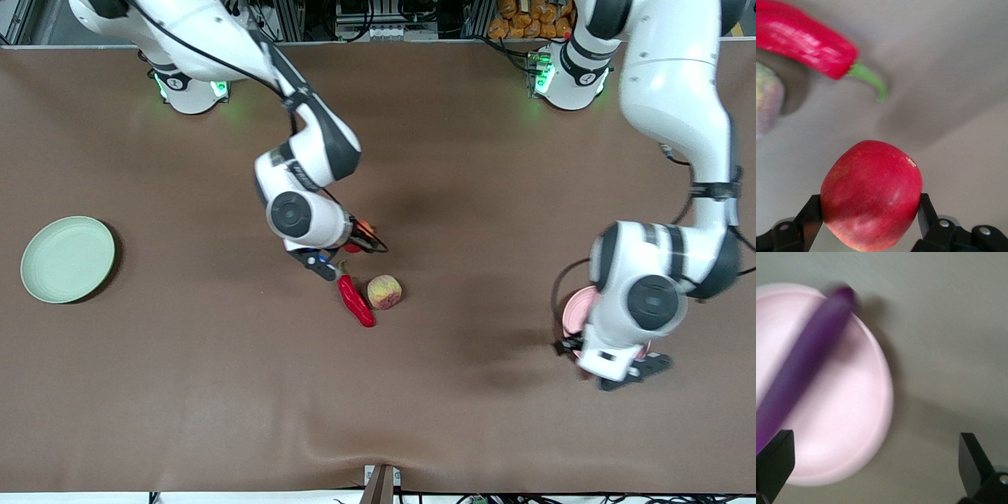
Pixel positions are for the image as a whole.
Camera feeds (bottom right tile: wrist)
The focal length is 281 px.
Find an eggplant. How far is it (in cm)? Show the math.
Position in the image: (796, 372)
Opposite edges: (782, 364), (810, 381)
Apparent size = √((810 - 782)² + (381 - 364)²) = 33 px
Real size ≈ 2.8 cm
Depth = focal length · real size / apparent size = 281 · 2.8 / 33 = 23.8 cm
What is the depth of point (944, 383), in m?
0.268
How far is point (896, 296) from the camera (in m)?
0.270
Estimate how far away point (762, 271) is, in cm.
29.2
